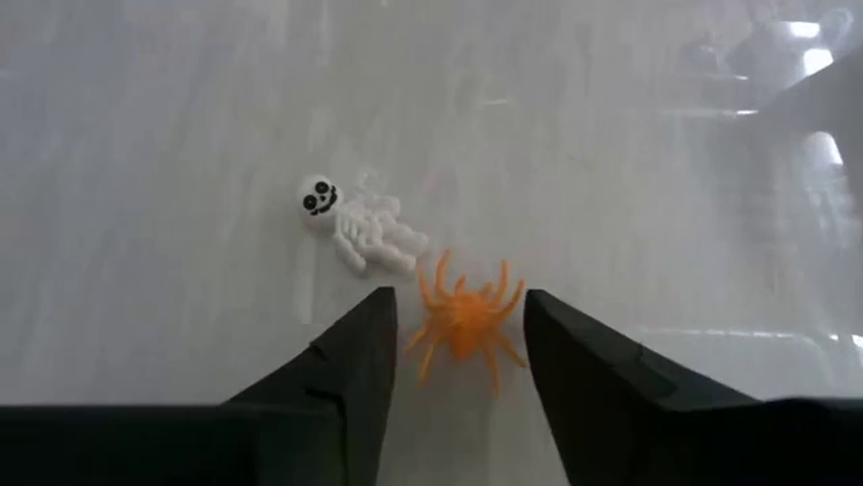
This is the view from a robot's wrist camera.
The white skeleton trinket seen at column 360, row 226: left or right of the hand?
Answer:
left
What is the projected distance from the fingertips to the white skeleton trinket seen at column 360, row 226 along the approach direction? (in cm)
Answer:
1.0
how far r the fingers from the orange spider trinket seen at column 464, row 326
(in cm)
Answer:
0.3
